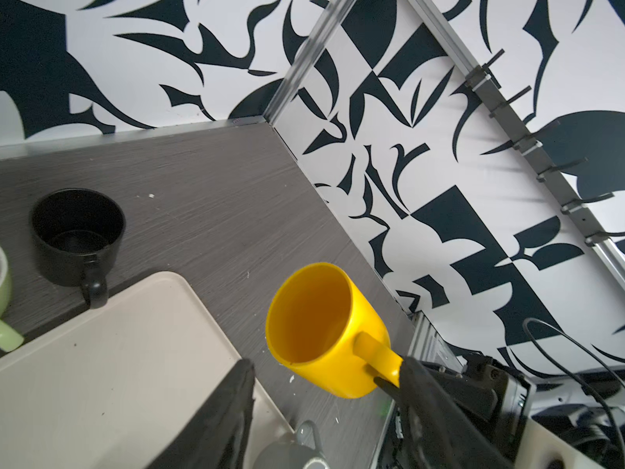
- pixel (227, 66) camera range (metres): 0.551
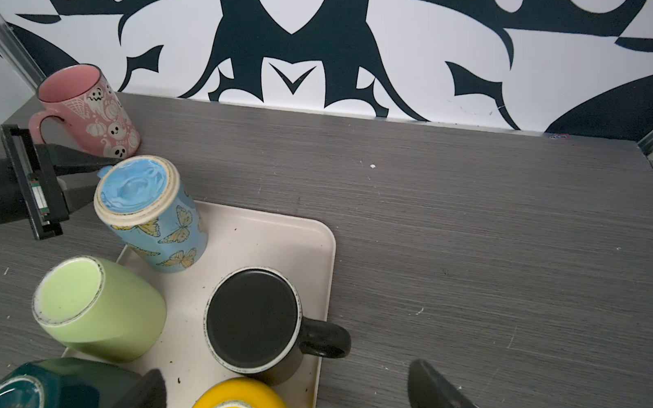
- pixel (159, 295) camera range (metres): 0.296
